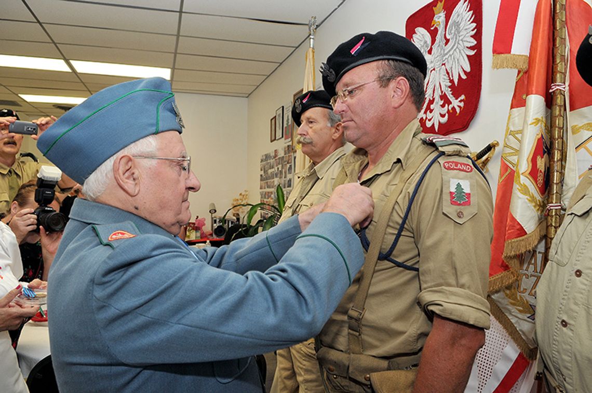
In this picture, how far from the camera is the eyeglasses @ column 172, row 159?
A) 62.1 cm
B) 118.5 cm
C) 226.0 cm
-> B)
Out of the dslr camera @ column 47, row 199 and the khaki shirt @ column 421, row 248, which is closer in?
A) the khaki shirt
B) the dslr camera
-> A)
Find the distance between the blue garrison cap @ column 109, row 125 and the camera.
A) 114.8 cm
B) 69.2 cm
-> A)
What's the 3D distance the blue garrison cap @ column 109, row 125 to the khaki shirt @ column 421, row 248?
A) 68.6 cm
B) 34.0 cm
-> A)
